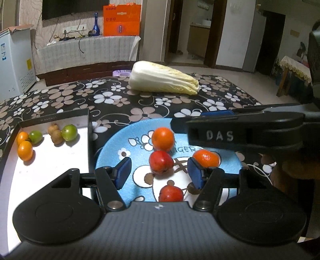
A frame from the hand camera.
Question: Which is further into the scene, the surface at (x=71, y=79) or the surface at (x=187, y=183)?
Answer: the surface at (x=71, y=79)

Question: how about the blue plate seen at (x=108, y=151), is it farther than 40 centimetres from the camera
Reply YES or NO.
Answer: NO

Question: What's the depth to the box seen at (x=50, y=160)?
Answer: 20.2 centimetres

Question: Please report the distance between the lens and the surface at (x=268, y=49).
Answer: 270.6 centimetres

